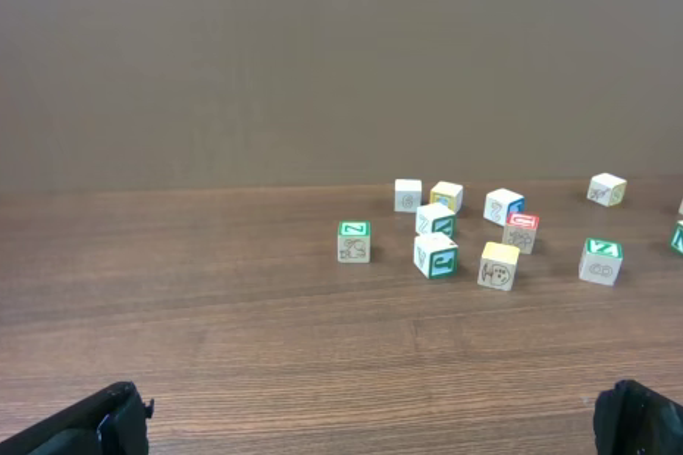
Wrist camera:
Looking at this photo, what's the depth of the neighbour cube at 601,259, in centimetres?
42.8
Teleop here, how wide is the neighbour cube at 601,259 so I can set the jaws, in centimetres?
3.4
